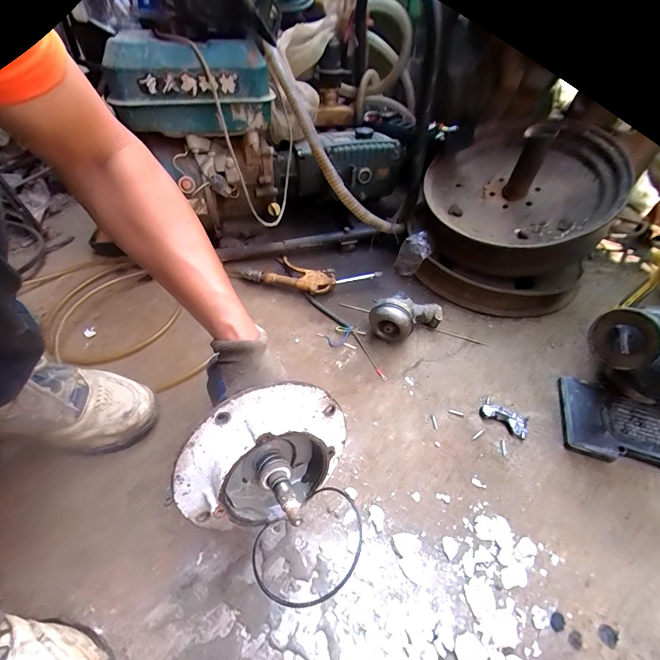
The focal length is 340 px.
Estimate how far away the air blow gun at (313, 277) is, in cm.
68.5
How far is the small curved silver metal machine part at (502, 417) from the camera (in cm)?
49.7
